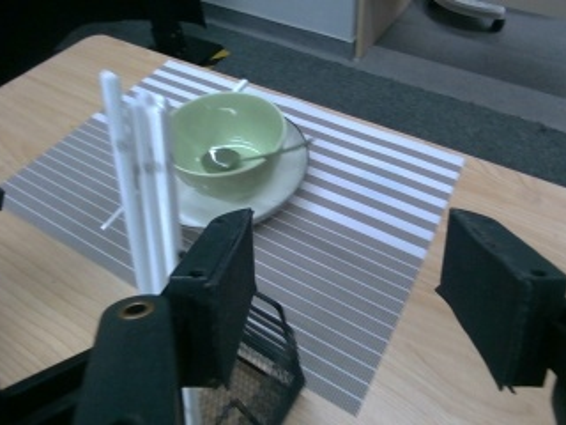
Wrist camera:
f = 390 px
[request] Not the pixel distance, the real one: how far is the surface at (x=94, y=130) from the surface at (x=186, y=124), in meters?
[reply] Approximately 0.17 meters.
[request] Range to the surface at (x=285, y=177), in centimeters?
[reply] Looks like 41 centimeters.
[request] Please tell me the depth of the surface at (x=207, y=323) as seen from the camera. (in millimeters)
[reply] I'd estimate 71 millimeters.
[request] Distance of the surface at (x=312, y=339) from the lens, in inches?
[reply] It's roughly 13 inches from the lens.
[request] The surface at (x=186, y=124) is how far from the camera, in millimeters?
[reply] Roughly 408 millimeters from the viewpoint.
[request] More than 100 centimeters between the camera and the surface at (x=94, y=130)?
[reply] nope
